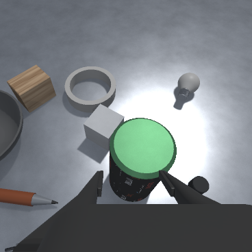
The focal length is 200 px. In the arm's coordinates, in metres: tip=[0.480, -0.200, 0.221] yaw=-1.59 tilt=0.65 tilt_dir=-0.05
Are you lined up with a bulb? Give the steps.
Bulb: pixel (188, 85)
Spot straight below the gripper: (119, 208)
Offset right in the picture ≈ 0.126 m
Offset up in the picture ≈ 0.199 m
Picture right, in the arm's axes = (cos(yaw), sin(yaw)) = (cos(-1.59), sin(-1.59)) = (-0.019, -1.000)
Picture up, in the arm's axes = (-sin(yaw), cos(yaw)) = (1.000, -0.019)
Move = offset right · picture right + offset up · picture up = 0.126 · (-0.019, -1.000) + 0.199 · (1.000, -0.019) = (0.197, -0.130) m
Goal = tip + move = (0.480, -0.200) + (0.197, -0.130) = (0.677, -0.330) m
Distance to move = √(0.197² + (-0.130)²) = 0.236 m
Lined up (within 0.02 m)? 0.236 ≥ 0.02, so no
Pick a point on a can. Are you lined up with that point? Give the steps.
Can: pixel (139, 157)
Spot straight below the gripper: (119, 208)
Offset right in the picture ≈ 0.013 m
Offset up in the picture ≈ 0.027 m
Picture right, in the arm's axes = (cos(yaw), sin(yaw)) = (cos(-1.59), sin(-1.59)) = (-0.019, -1.000)
Picture up, in the arm's axes = (-sin(yaw), cos(yaw)) = (1.000, -0.019)
Move = offset right · picture right + offset up · picture up = 0.013 · (-0.019, -1.000) + 0.027 · (1.000, -0.019) = (0.027, -0.014) m
Goal = tip + move = (0.480, -0.200) + (0.027, -0.014) = (0.507, -0.214) m
Distance to move = √(0.027² + (-0.014)²) = 0.030 m
Lined up (within 0.02 m)? 0.030 ≥ 0.02, so no
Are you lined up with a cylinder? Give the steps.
Cylinder: pixel (199, 184)
Spot straight below the gripper: (119, 208)
Offset right in the picture ≈ 0.109 m
Offset up in the picture ≈ 0.028 m
Picture right, in the arm's axes = (cos(yaw), sin(yaw)) = (cos(-1.59), sin(-1.59)) = (-0.019, -1.000)
Picture up, in the arm's axes = (-sin(yaw), cos(yaw)) = (1.000, -0.019)
Move = offset right · picture right + offset up · picture up = 0.109 · (-0.019, -1.000) + 0.028 · (1.000, -0.019) = (0.026, -0.110) m
Goal = tip + move = (0.480, -0.200) + (0.026, -0.110) = (0.506, -0.310) m
Distance to move = √(0.026² + (-0.110)²) = 0.113 m
Lined up (within 0.02 m)? 0.113 ≥ 0.02, so no
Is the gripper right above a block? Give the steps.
Block: pixel (32, 88)
Spot straight below the gripper: (119, 208)
Offset right in the picture ≈ -0.140 m
Offset up in the picture ≈ 0.176 m
Picture right, in the arm's axes = (cos(yaw), sin(yaw)) = (cos(-1.59), sin(-1.59)) = (-0.019, -1.000)
Picture up, in the arm's axes = (-sin(yaw), cos(yaw)) = (1.000, -0.019)
Move = offset right · picture right + offset up · picture up = -0.140 · (-0.019, -1.000) + 0.176 · (1.000, -0.019) = (0.179, 0.137) m
Goal = tip + move = (0.480, -0.200) + (0.179, 0.137) = (0.659, -0.063) m
Distance to move = √(0.179² + 0.137²) = 0.225 m
Lined up (within 0.02 m)? 0.225 ≥ 0.02, so no
